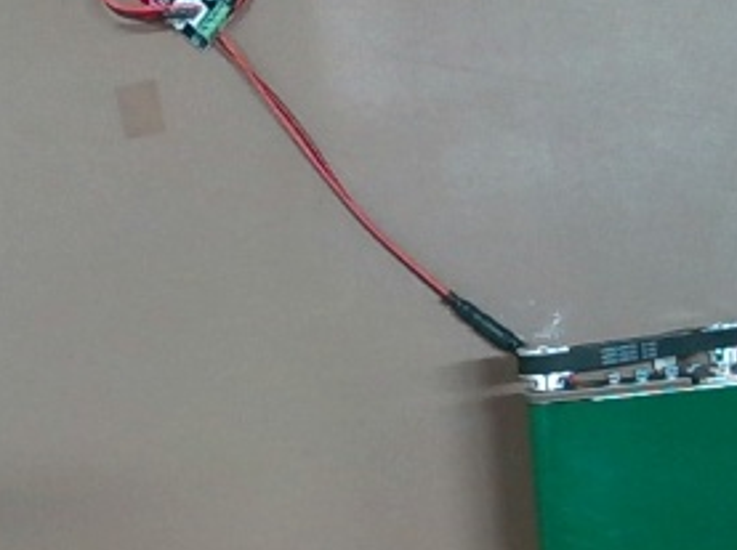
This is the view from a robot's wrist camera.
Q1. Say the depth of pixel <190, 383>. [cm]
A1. about 57.8 cm

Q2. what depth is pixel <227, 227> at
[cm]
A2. about 57.9 cm

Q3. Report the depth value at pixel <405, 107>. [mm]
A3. about 586 mm

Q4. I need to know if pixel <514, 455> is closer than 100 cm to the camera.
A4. yep

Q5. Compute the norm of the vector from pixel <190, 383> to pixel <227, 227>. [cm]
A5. about 9.1 cm

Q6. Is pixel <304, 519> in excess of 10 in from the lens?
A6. yep

